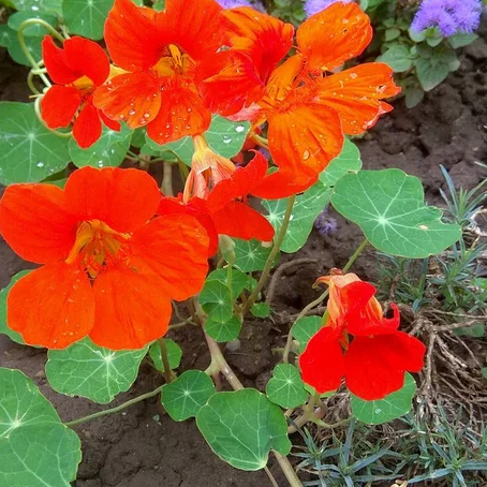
1. How far away from the viewer does the red flower at pixel 98,260 sit, in m? No need to be exact.
Judging by eye, the red flower at pixel 98,260 is 0.27 metres from the camera.
2. What's the distance from my viewpoint to the green stem at pixel 271,254, in m? No need to be exact.
The green stem at pixel 271,254 sits 0.33 metres from the camera.
3. i need the depth for the red petal at pixel 113,196
Report lengths in m. No need to be exact.
The picture puts the red petal at pixel 113,196 at a depth of 0.26 metres.
4. Point 294,293 — depth, in m? No need to be exact.
From where the picture was taken, point 294,293 is about 0.38 metres away.
